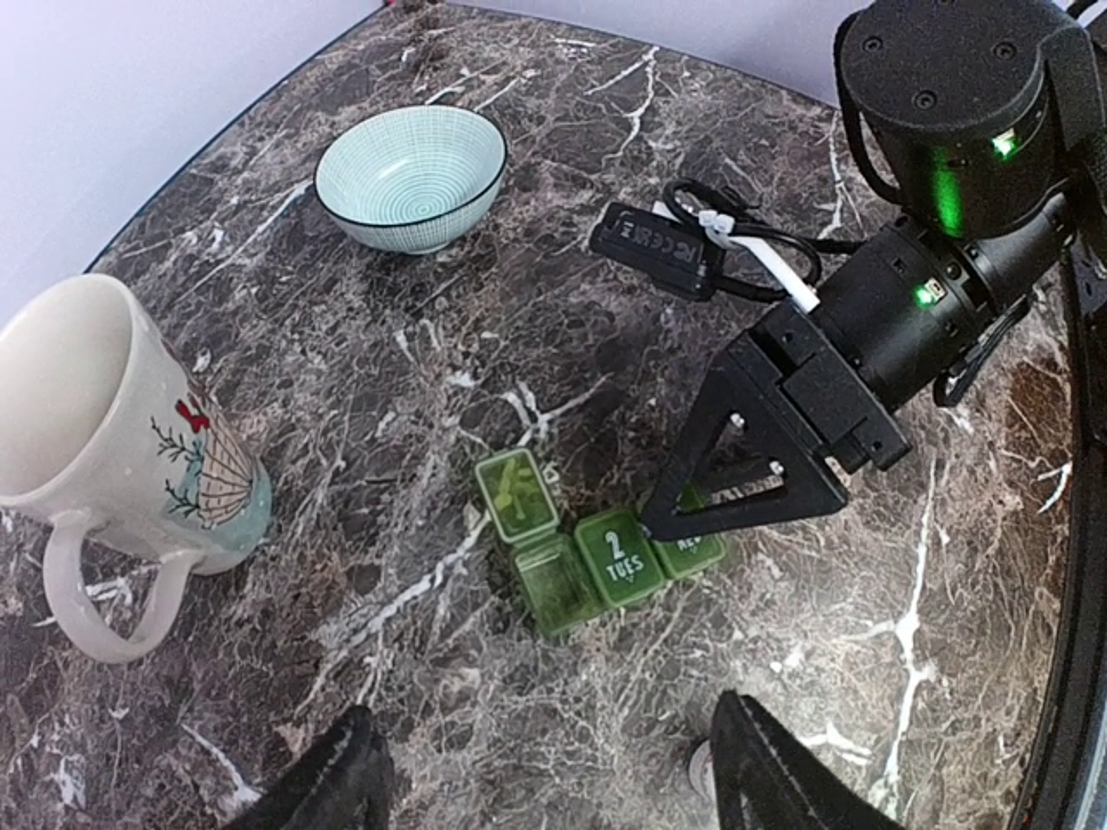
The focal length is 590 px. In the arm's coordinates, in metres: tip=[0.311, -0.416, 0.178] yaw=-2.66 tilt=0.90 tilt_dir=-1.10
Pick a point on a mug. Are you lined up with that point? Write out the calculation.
Mug: at (121, 453)
Going straight down, the gripper lands at: (547, 716)
Gap right in the image ≈ -0.136 m
Gap up in the image ≈ 0.070 m
Image right, in the arm's axes = (cos(yaw), sin(yaw)) = (cos(-2.66), sin(-2.66)) = (-0.886, -0.463)
Image up, in the arm's axes = (-sin(yaw), cos(yaw)) = (0.463, -0.886)
Move = gap right × image right + gap up × image up = -0.136 × (-0.886, -0.463) + 0.070 × (0.463, -0.886) = (0.153, 0.001) m
Goal = tip + move = (0.311, -0.416) + (0.153, 0.001) = (0.464, -0.415) m
Length of the move = √(0.153² + 0.001²) = 0.153 m
Lined up (within 0.02 m)? 0.153 ≥ 0.02, so no
